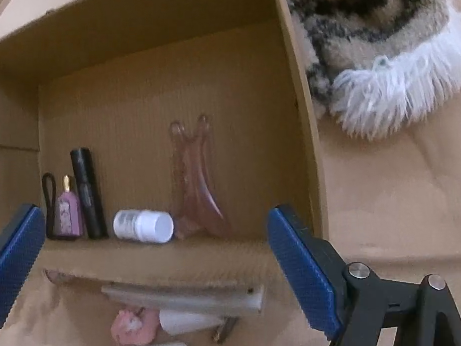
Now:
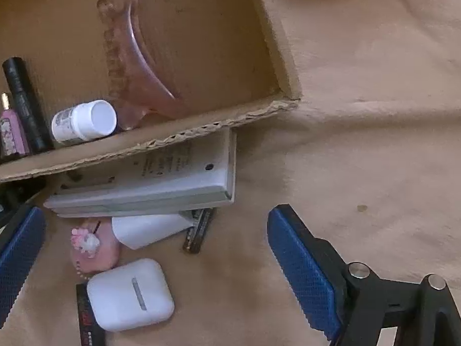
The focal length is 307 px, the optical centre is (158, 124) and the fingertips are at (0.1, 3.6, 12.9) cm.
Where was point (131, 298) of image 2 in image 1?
out of view
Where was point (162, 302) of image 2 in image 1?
out of view
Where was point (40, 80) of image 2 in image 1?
[104, 174]
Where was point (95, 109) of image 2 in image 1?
[159, 221]
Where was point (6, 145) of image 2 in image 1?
[61, 222]
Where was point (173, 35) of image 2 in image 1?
[233, 168]
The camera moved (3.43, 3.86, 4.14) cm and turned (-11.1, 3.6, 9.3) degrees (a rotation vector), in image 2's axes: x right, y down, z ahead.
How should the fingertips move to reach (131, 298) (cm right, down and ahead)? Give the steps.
Match in image 1: out of view, so can't triangulate
Depth by eye ~ 16.3 cm
Right of the camera ~ -1.7 cm
Down from the camera ~ 10.4 cm
Offset = (right, down, depth) - fingertips = (-1.7, 10.4, 16.3) - (0.1, 3.6, 12.9) = (-1.8, 6.8, 3.4) cm
Between the fingers? no
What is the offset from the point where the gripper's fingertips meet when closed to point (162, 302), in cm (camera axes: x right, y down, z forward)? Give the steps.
Match in image 1: out of view, so can't triangulate
Depth by eye ~ 15.8 cm
Right of the camera ~ 0.2 cm
Down from the camera ~ 10.4 cm
Offset = (right, down, depth) - fingertips = (0.2, 10.4, 15.8) - (0.1, 3.6, 12.9) = (0.1, 6.8, 2.9) cm
Between the fingers? no
